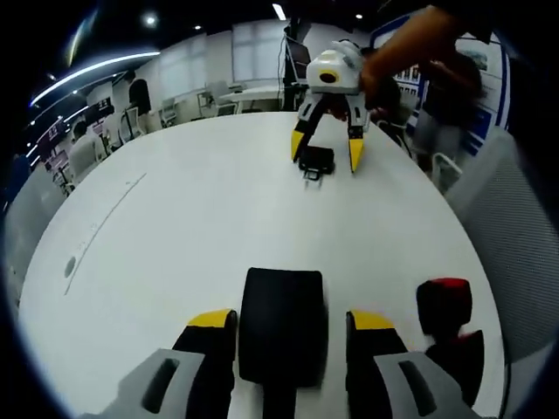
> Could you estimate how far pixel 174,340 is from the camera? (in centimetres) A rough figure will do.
10 cm
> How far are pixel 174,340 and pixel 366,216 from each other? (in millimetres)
228 mm
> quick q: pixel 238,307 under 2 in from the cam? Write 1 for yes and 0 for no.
0
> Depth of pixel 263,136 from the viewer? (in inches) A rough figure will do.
15 in
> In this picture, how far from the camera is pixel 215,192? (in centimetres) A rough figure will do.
23 cm
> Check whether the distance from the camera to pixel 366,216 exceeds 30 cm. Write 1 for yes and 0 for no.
0
